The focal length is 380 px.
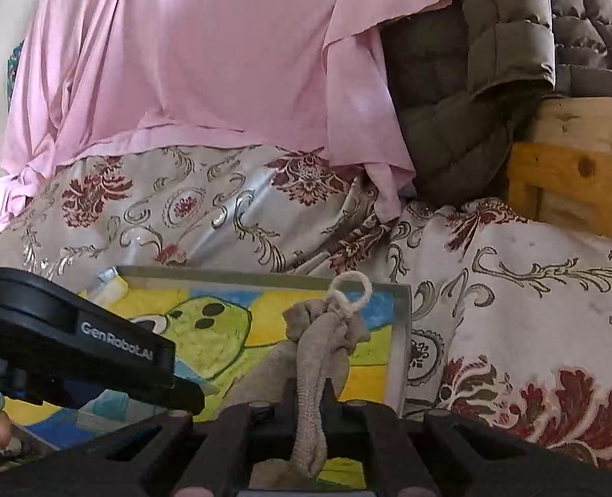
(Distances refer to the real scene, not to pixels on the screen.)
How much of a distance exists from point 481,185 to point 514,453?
20.37 inches

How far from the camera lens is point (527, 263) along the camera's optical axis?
0.263 m

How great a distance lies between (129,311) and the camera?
1.269 feet

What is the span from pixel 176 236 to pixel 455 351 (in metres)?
0.378

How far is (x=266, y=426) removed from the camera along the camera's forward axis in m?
0.088

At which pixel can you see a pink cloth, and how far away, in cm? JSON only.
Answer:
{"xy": [209, 52], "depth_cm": 82.8}

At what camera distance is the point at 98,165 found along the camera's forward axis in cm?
62.1

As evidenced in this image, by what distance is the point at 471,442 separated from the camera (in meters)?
0.070

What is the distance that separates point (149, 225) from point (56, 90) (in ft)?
2.539

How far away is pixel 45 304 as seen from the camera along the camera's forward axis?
119 millimetres

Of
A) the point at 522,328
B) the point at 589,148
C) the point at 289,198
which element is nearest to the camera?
the point at 522,328

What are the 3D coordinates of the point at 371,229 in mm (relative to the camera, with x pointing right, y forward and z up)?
(91, 524, 27)

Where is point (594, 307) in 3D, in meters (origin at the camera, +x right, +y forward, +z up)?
(0.193, 0.199, -0.033)

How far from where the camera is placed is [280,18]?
0.821 meters

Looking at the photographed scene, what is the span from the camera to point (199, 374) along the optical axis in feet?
0.947

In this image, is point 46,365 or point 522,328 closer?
point 46,365

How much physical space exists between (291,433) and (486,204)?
36.6 centimetres

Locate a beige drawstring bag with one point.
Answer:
(317, 349)

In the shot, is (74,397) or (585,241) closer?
(74,397)
